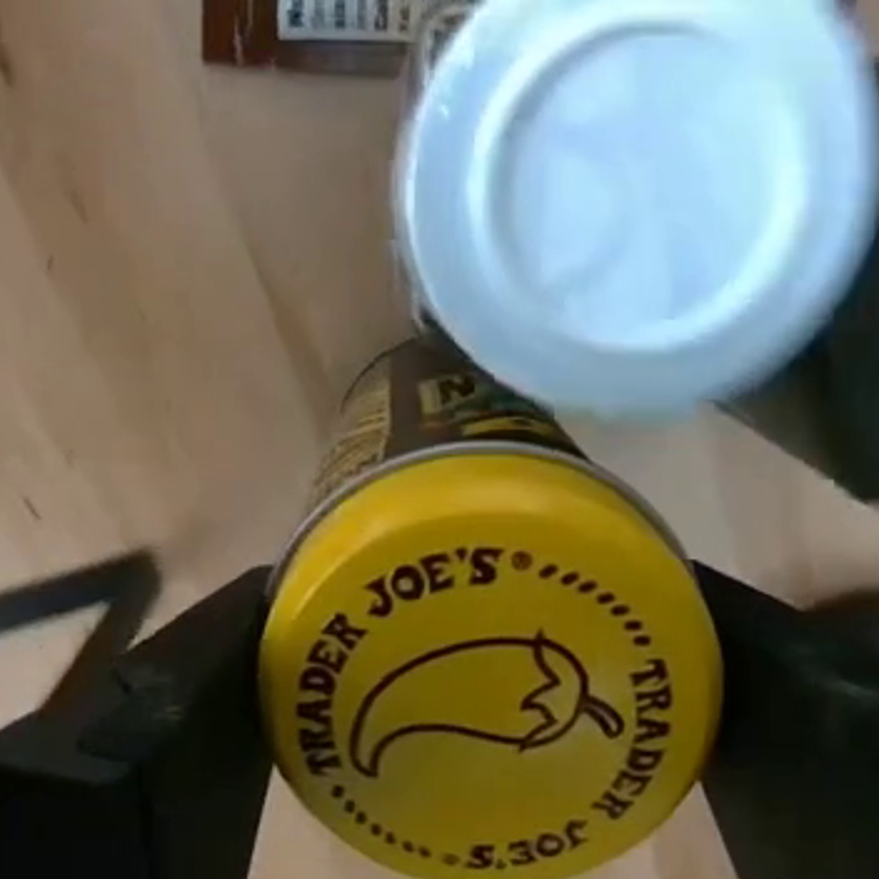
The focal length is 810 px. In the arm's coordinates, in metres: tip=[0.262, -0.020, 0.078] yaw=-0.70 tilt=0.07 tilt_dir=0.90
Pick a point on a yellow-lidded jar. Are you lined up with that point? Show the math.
Yellow-lidded jar: pixel (488, 692)
Where the gripper would land: (474, 597)
Gap right in the picture ≈ -0.002 m
Gap up in the picture ≈ 0.005 m, after correcting for the viewing angle (in raw pixels, the point is below the landing spot)
Picture right, in the arm's axes = (cos(yaw), sin(yaw)) = (cos(-0.70), sin(-0.70)) = (0.765, -0.644)
Picture up, in the arm's axes = (-sin(yaw), cos(yaw)) = (0.644, 0.765)
Move = gap right × picture right + gap up × picture up = -0.002 × (0.765, -0.644) + 0.005 × (0.644, 0.765) = (0.002, 0.005) m
New position = tip + move = (0.262, -0.020) + (0.002, 0.005) = (0.264, -0.015) m
Length of the move = √(0.002² + 0.005²) = 0.005 m
Lined up (within 0.02 m)? 0.005 < 0.02, so yes
